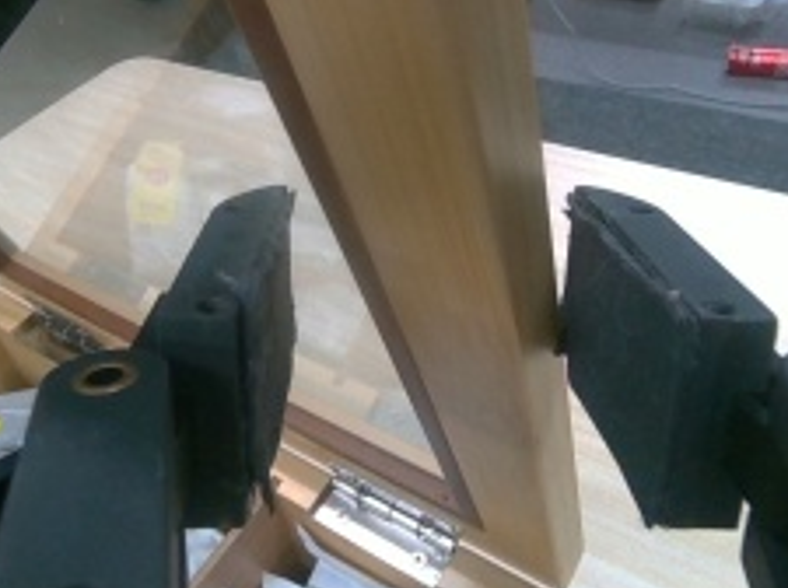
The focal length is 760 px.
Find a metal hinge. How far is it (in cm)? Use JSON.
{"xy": [408, 537], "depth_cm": 19.6}
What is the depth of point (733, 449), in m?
0.072
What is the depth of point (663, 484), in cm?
7.6
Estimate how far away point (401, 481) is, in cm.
20.0
